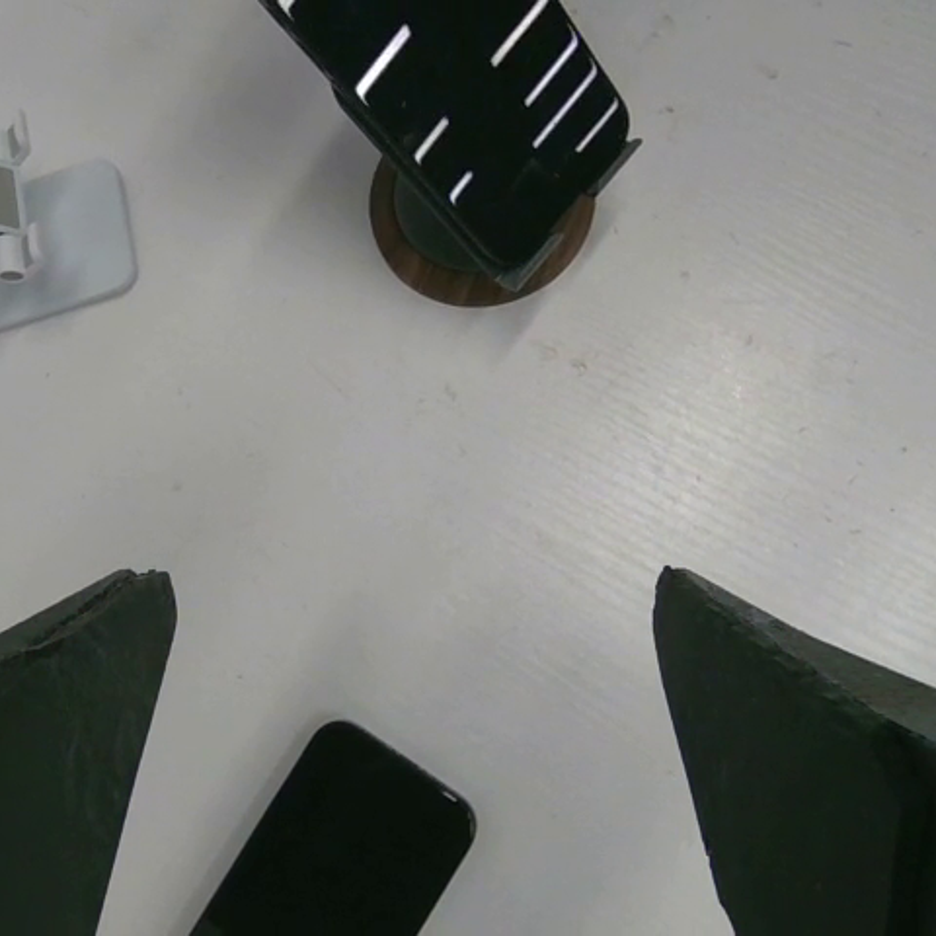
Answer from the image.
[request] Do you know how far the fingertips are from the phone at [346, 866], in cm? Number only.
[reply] 20.8
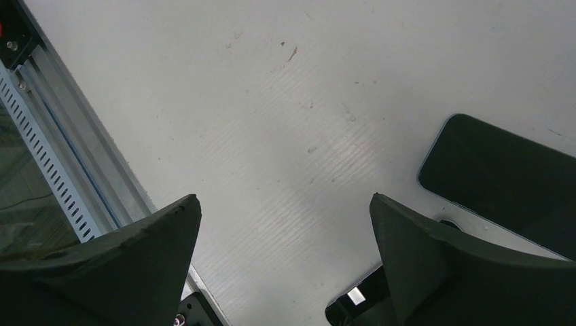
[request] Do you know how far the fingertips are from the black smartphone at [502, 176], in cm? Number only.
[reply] 19.5
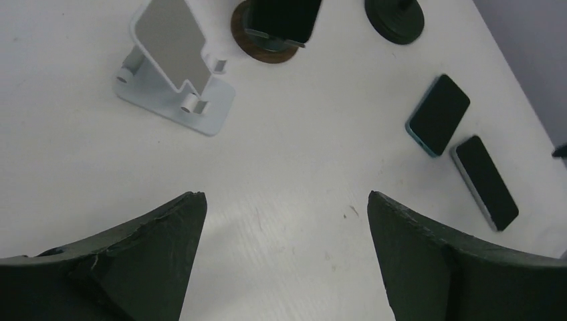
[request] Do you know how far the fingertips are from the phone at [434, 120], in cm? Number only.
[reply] 37.1
